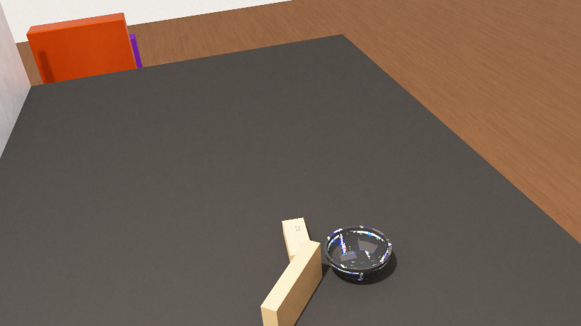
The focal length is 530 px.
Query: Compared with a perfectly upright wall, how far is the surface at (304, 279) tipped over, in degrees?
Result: Roughly 0 degrees.
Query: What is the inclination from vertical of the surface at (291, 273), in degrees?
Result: Roughly 90 degrees.
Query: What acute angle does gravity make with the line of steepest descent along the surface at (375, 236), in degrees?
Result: Roughly 14 degrees.
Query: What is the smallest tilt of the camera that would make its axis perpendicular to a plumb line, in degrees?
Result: Roughly 32 degrees.
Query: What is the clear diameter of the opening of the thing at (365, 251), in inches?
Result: Roughly 3.4 inches.
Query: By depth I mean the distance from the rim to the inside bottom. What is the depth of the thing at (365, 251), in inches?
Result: Roughly 1.3 inches.
